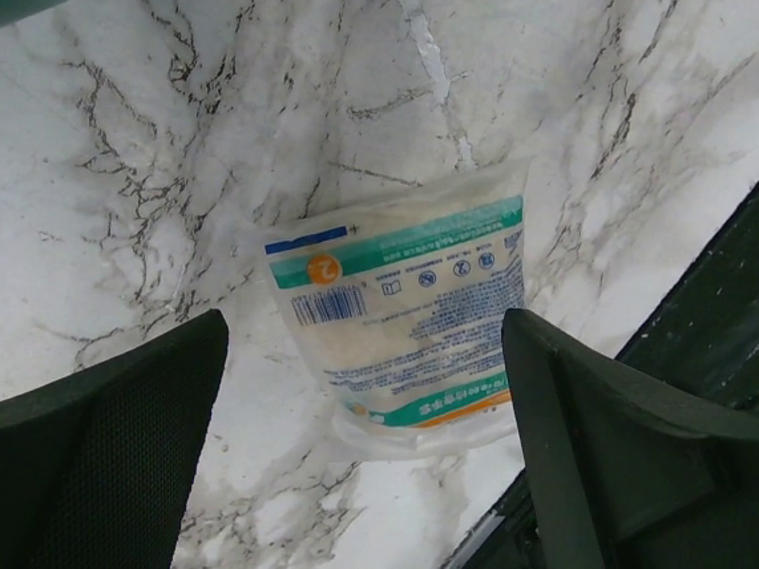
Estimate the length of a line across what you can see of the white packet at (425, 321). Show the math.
Physical size ~ 7.7 cm
Endpoints: (303, 356), (523, 294)
Size in the image = sqrt((523 - 303)**2 + (356 - 294)**2) = 229 px
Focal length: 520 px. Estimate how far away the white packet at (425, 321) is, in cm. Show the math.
Distance from the camera = focal length * physical size / size in the image = 520 * 7.7 / 229 = 17.5 cm
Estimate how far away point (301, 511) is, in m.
0.255
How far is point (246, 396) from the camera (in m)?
0.209
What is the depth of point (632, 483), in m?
0.073
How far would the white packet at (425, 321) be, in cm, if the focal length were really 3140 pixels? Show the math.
Distance from the camera = focal length * physical size / size in the image = 3140 * 7.7 / 229 = 105.6 cm
